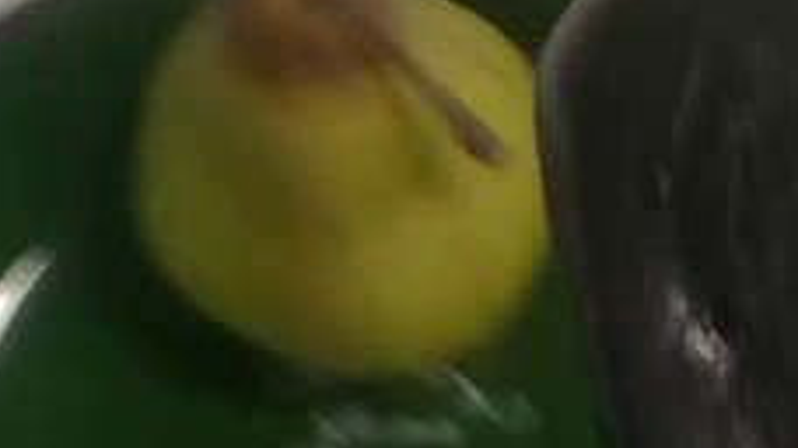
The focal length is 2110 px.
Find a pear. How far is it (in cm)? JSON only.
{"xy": [341, 194], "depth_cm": 36.6}
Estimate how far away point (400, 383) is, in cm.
42.0
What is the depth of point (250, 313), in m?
0.383
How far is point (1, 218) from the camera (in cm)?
41.1
